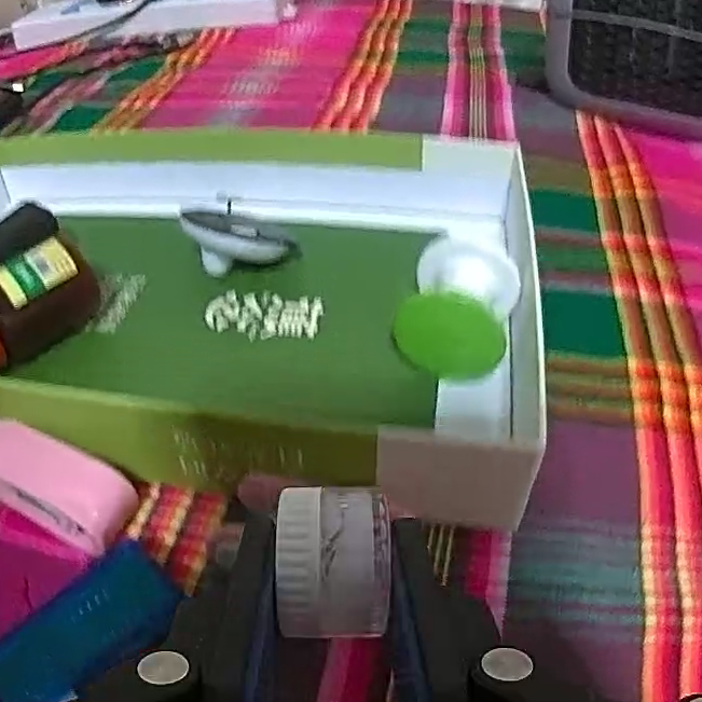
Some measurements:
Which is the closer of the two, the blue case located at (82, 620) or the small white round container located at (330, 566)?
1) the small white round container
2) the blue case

1) the small white round container

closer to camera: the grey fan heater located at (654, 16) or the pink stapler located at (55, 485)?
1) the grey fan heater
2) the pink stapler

2) the pink stapler

